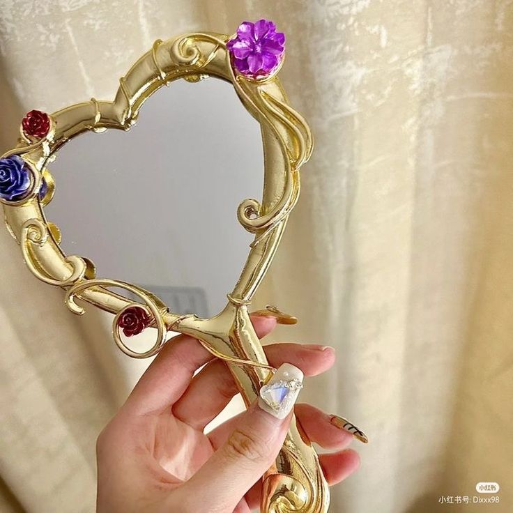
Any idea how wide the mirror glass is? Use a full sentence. The estimated width of the mirror glass is 9.2 centimetres.
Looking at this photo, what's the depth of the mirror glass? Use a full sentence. From the lens, the mirror glass is about 34.1 centimetres away.
